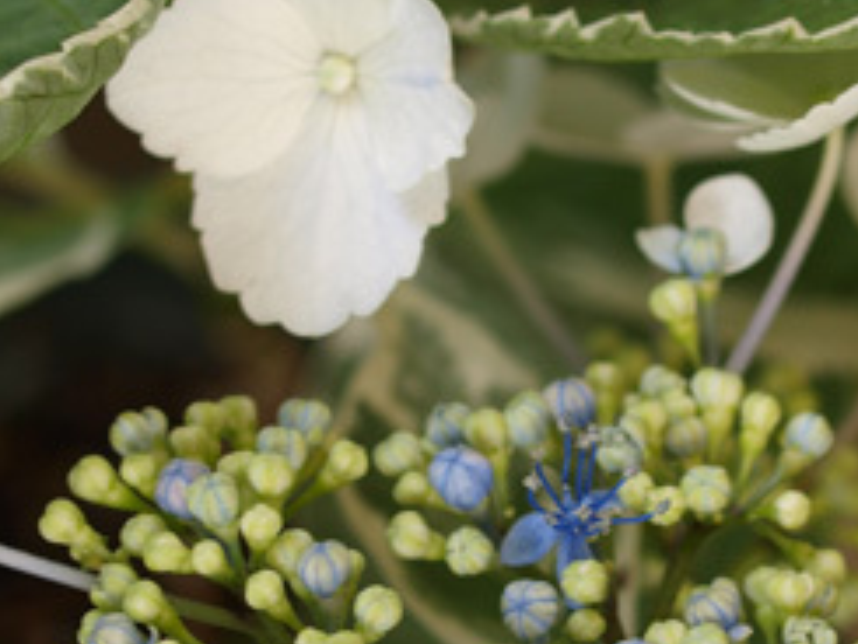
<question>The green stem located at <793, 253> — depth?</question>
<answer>0.239 metres.</answer>
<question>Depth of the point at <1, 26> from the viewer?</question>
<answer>0.219 metres.</answer>
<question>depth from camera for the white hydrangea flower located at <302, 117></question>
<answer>0.224 metres.</answer>
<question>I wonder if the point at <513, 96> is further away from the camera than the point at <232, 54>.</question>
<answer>Yes.</answer>
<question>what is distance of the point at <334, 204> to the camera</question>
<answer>0.223 metres.</answer>
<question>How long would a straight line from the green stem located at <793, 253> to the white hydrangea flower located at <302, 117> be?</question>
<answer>0.038 metres.</answer>
